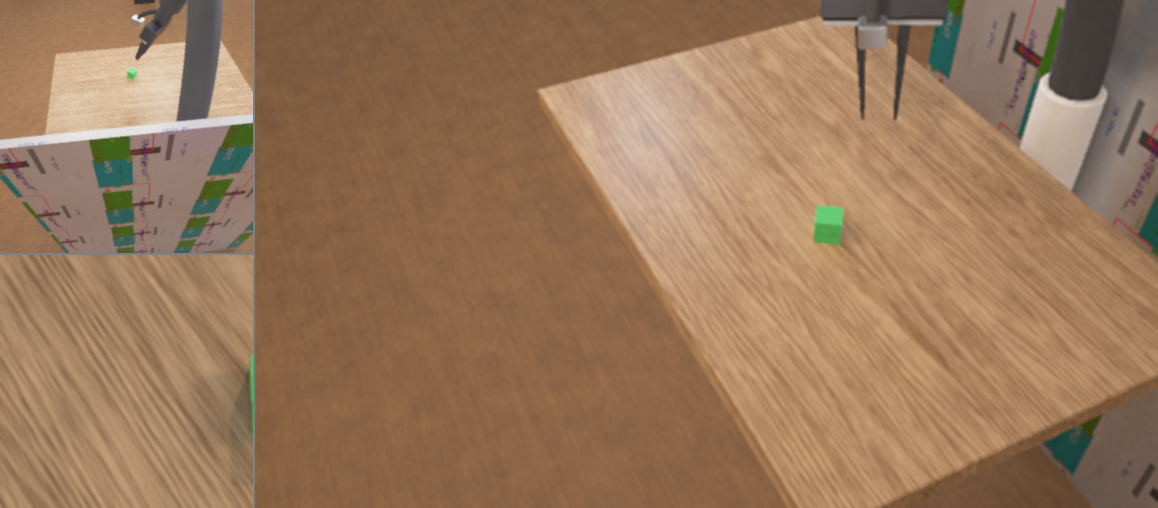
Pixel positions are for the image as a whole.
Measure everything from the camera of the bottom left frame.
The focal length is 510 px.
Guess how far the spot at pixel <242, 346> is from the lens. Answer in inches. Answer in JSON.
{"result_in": 9.4}
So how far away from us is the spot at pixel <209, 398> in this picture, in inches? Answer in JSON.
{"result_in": 9.3}
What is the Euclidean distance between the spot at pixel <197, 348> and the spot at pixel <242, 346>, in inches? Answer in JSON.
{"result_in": 0.8}
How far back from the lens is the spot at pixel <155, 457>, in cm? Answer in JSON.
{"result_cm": 23.8}
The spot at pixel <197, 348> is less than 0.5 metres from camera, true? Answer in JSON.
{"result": true}
